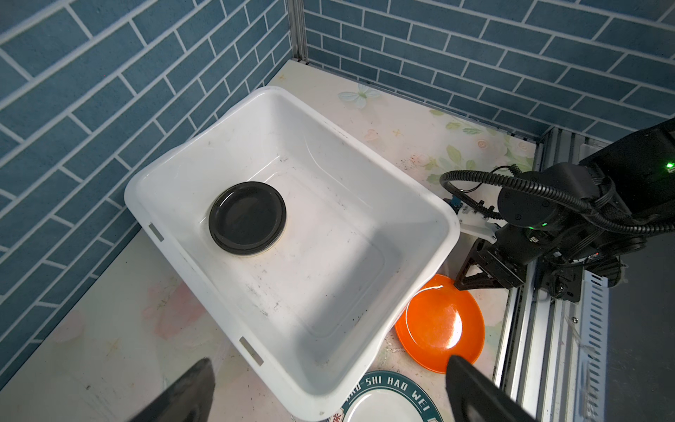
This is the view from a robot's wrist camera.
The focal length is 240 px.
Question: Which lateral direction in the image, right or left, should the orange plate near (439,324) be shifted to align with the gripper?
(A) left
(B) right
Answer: A

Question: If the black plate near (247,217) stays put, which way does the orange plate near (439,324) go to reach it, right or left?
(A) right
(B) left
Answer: B

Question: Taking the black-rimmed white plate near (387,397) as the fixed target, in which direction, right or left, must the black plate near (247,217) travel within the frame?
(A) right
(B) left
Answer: A

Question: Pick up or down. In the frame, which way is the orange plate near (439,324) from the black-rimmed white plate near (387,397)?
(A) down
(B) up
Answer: B

